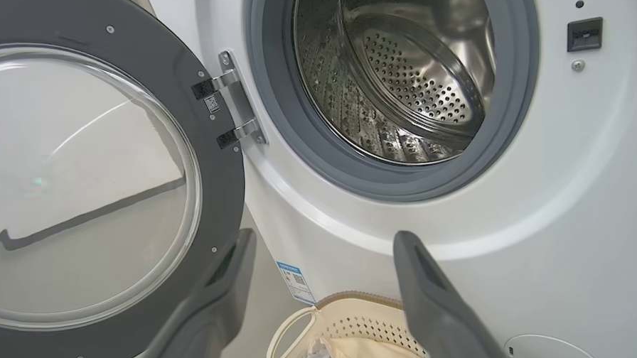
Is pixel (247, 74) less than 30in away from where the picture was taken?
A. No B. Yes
B
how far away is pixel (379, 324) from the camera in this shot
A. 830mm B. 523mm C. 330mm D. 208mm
B
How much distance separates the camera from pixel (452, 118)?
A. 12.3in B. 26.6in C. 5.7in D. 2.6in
B
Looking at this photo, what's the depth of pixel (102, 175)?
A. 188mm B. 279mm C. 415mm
C
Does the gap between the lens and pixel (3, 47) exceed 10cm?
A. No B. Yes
B
